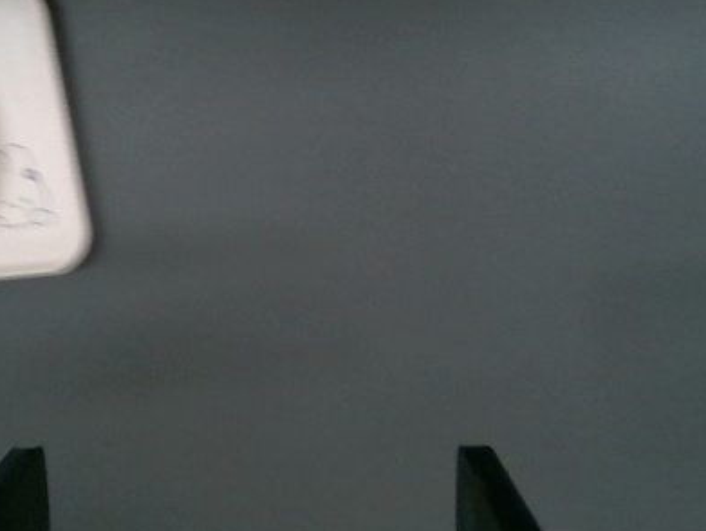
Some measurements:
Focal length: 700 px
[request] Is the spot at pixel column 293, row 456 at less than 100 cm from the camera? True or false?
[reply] True.
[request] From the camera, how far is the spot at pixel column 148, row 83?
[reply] 48.9 cm.
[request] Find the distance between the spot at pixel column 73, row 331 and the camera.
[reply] 54.3 cm.
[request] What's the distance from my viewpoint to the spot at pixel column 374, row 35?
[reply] 47.8 cm.
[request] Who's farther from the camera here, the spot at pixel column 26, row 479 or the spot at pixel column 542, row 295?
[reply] The spot at pixel column 542, row 295.
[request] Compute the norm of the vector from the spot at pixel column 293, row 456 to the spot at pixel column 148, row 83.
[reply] 31.1 cm.
